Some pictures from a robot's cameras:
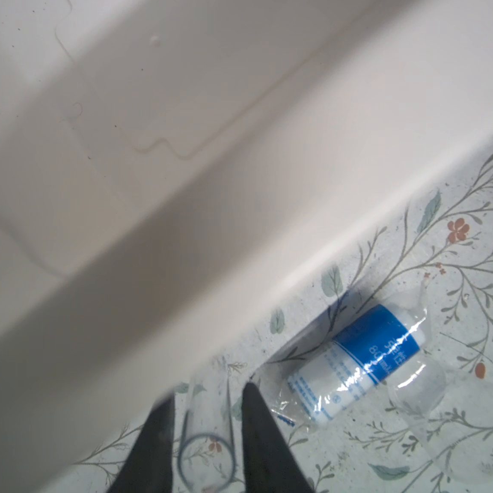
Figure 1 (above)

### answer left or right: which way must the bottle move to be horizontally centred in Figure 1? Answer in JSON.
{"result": "left"}

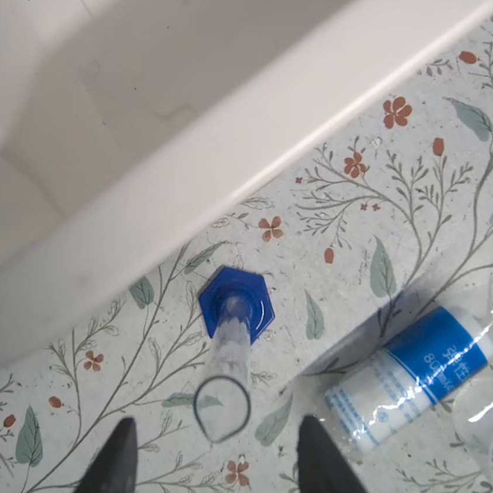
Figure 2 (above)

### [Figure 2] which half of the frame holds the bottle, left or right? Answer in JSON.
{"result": "right"}

